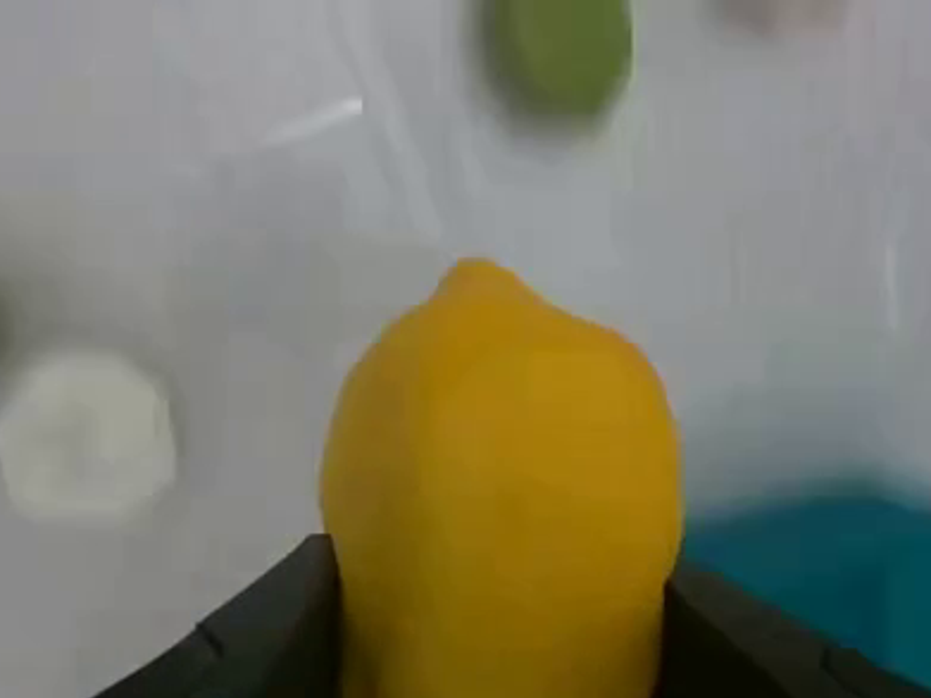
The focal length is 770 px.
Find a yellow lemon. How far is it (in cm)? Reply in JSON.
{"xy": [505, 549], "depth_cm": 8.2}
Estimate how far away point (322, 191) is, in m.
0.257
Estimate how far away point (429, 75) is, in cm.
25.2
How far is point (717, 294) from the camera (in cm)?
28.8
